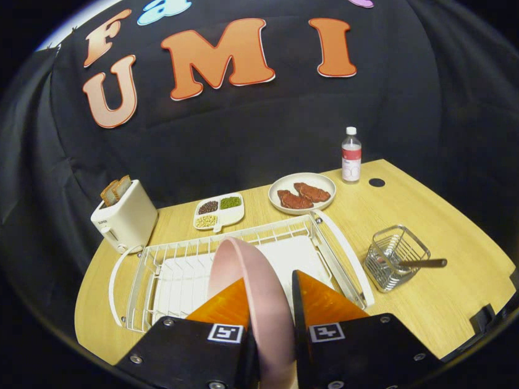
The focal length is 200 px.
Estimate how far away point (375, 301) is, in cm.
25.4
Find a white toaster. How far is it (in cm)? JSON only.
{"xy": [125, 220], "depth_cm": 40.1}
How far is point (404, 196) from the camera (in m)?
0.487
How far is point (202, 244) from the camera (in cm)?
45.2
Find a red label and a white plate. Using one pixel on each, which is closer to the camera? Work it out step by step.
Red label: pixel (350, 154), depth ~ 54.3 cm
White plate: pixel (314, 179), depth ~ 62.6 cm
Comparison: 54.3 < 62.6
Answer: red label
